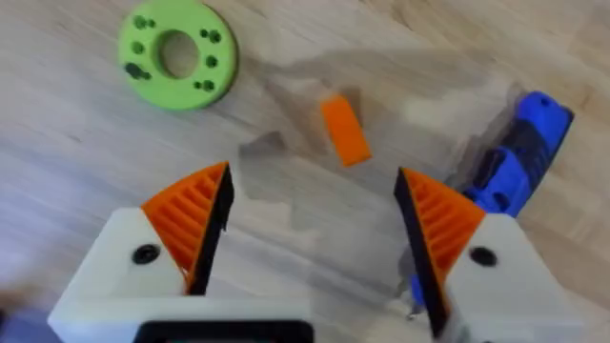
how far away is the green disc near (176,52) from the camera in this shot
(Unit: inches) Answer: Looks like 11.7 in.
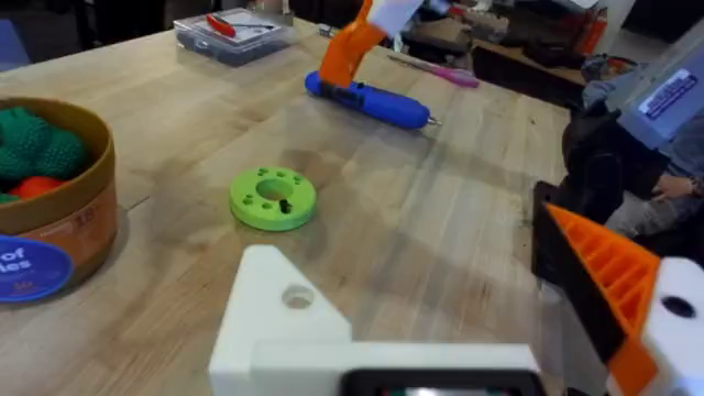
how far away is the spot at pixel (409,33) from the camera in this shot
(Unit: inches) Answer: Looks like 54.9 in.
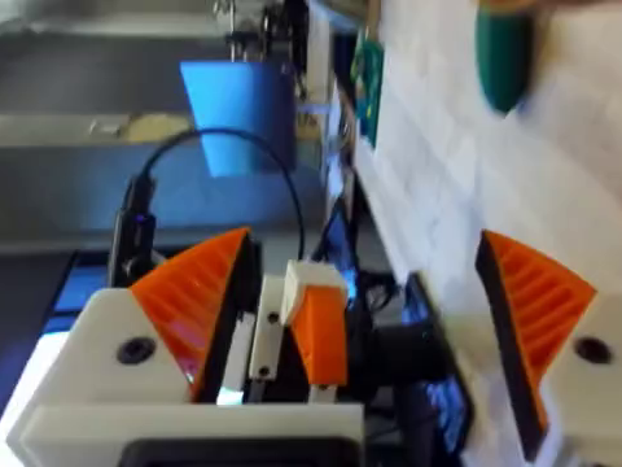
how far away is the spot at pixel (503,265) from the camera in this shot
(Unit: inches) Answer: Looks like 7.1 in.
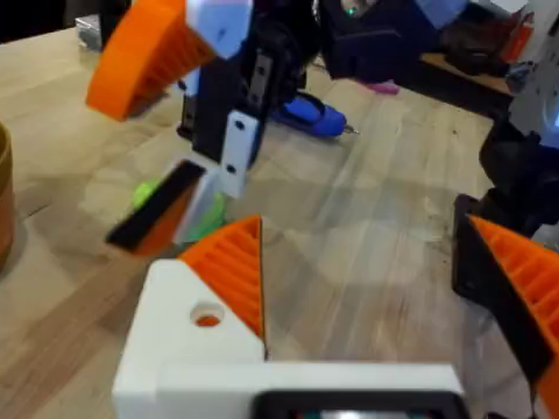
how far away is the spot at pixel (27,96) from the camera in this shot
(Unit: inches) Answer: Looks like 20.9 in.
